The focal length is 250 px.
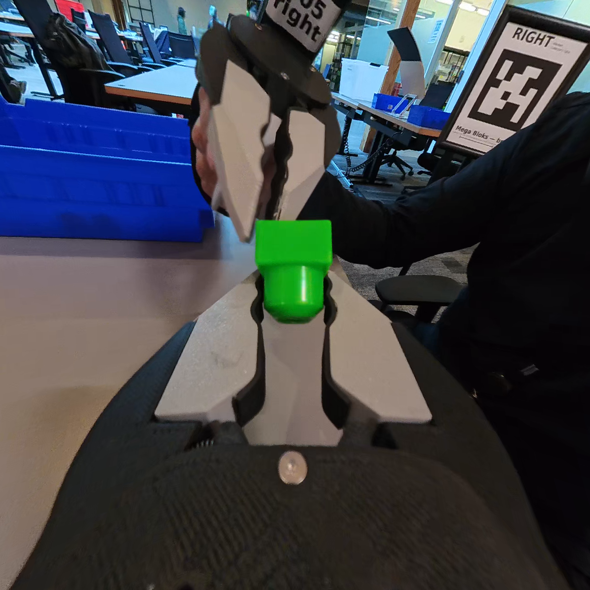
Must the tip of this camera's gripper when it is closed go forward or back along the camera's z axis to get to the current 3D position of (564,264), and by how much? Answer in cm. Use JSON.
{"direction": "forward", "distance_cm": 10.7}

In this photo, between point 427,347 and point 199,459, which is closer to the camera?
point 199,459

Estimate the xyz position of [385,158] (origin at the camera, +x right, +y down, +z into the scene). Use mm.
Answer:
(1178, -1788, 3233)

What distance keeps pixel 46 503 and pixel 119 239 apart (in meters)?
0.269

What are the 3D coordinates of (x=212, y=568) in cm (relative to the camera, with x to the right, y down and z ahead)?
(-1.3, 4.2, 3.8)

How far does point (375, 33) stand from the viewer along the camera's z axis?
4.625m

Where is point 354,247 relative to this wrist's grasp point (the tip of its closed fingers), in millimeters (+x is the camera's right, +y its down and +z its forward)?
(100, -65, 261)

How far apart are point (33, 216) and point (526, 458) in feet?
2.037

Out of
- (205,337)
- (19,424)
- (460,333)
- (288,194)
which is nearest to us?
(205,337)

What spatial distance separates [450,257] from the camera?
1.997 meters

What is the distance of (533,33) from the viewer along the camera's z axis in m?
0.618

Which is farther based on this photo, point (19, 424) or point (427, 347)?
point (427, 347)

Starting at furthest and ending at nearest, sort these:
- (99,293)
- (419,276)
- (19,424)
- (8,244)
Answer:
(419,276) → (8,244) → (99,293) → (19,424)

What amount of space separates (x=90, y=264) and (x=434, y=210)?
0.457m

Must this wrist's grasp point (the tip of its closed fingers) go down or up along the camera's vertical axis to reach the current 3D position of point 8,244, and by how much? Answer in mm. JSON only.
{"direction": "up", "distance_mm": 42}

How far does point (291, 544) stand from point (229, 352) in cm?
5.1

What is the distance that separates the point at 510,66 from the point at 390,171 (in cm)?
309.1

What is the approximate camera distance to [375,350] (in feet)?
0.269

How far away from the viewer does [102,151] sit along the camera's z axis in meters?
0.398

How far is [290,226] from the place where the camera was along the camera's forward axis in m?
0.105

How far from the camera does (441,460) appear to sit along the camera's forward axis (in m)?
0.054

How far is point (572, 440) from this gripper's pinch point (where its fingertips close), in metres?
0.344

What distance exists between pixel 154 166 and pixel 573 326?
0.456 meters

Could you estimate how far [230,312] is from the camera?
98 mm

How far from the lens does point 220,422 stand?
6.4 centimetres

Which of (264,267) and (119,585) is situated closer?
(119,585)

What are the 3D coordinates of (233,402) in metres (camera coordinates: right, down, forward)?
(-0.017, 0.029, 0.067)
